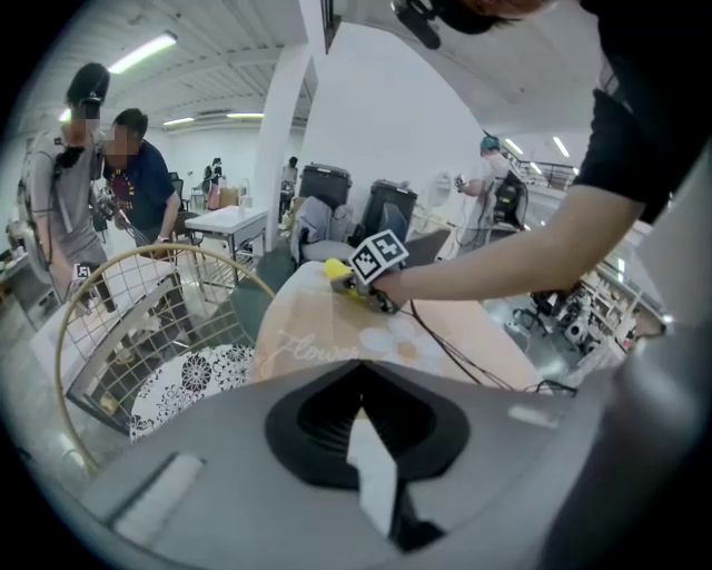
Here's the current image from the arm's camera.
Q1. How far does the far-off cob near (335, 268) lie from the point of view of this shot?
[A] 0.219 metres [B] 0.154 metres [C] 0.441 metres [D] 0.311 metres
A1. C

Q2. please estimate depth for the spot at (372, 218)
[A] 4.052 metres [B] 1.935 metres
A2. B

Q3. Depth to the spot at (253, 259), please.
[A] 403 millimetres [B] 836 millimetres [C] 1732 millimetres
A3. C

